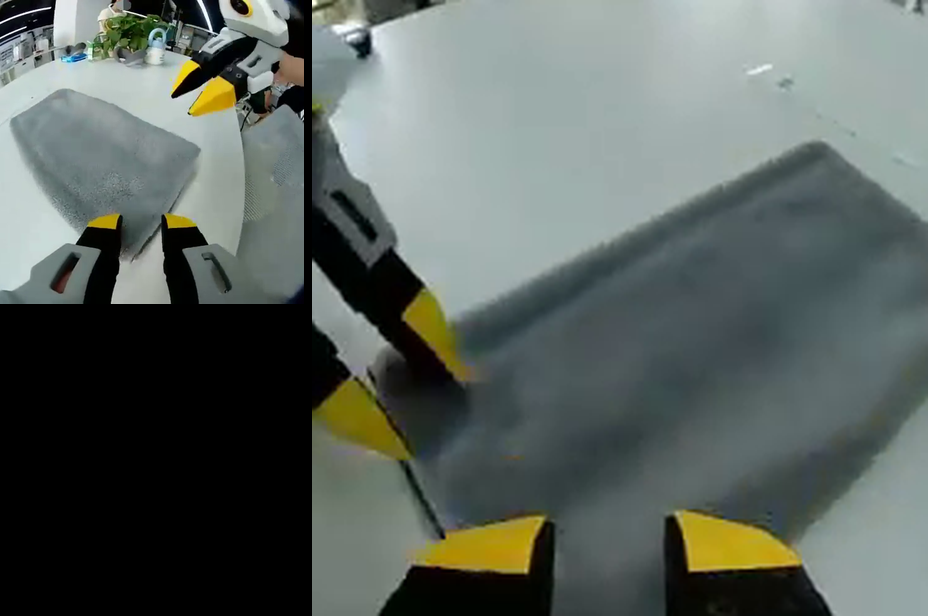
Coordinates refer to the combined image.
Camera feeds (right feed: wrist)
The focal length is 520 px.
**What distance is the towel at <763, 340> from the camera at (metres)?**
0.265 metres or so.

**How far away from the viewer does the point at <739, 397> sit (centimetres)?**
24.3 centimetres.

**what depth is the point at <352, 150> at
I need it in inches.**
Somewhere near 15.0 inches.

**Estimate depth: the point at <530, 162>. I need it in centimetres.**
I'd say 36.8 centimetres.

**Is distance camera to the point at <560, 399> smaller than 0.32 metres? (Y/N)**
Y.

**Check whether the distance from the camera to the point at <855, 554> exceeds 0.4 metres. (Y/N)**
N.

